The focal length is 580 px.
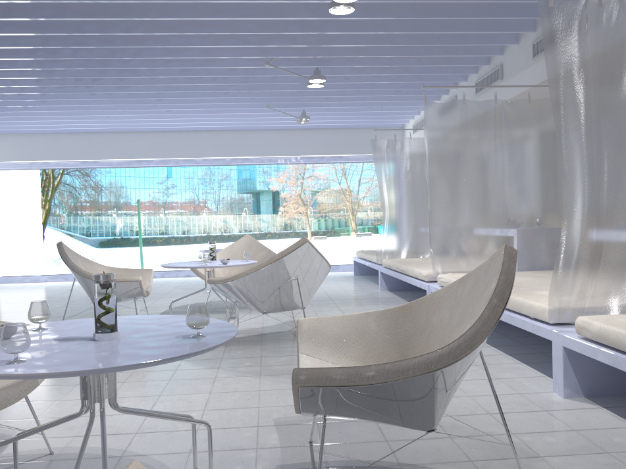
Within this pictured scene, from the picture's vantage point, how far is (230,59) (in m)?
5.92

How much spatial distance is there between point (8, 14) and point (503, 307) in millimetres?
4350

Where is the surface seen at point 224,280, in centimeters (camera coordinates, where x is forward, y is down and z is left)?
(410, 32, 62)

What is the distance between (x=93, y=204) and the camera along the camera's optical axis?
11349mm

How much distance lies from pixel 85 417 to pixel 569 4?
2916mm

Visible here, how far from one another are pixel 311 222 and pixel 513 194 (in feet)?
22.6

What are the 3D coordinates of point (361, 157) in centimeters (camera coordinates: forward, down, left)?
(1009, -133, -84)

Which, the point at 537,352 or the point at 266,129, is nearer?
the point at 537,352

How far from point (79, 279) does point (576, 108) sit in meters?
3.77

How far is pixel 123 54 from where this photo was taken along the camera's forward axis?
5.50 meters

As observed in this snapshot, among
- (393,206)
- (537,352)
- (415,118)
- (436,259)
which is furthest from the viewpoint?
(415,118)

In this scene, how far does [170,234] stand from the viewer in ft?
37.6

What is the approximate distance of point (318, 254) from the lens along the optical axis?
414cm

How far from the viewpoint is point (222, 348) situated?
404 cm

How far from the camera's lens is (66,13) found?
444cm

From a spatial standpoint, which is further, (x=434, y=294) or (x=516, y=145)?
(x=516, y=145)

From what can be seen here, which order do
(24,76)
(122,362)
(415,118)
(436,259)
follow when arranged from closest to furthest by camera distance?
(122,362) → (436,259) → (24,76) → (415,118)

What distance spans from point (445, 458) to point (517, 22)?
420 centimetres

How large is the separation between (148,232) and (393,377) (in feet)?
34.6

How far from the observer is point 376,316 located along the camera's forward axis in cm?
232

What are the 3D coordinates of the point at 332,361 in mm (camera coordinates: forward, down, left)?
(2163, 472, -73)

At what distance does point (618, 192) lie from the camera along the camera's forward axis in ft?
9.13

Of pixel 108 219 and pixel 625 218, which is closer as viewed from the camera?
pixel 625 218
